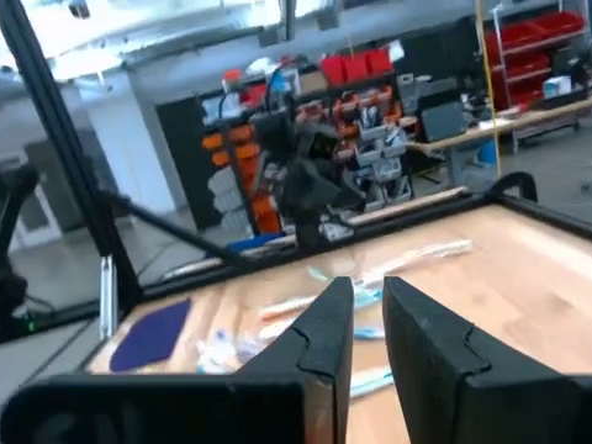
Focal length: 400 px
**Question:** What's the camera depth reading for pixel (181, 85)?
**Answer:** Maybe 16.2 feet.

**Question:** Verify: pixel (498, 421) has smaller depth from the camera than pixel (162, 82).
**Answer:** Yes

**Question:** Compare the depth of pixel (493, 271) and pixel (33, 142). Which is farther?
**Answer:** Pixel (33, 142) is deeper.

**Question:** Let me know the depth of pixel (529, 90).
**Answer:** I'd say 14.9 feet.

**Question:** Work out how far pixel (464, 278) is from the camera's viewpoint.
**Answer:** That's 1.7 feet.

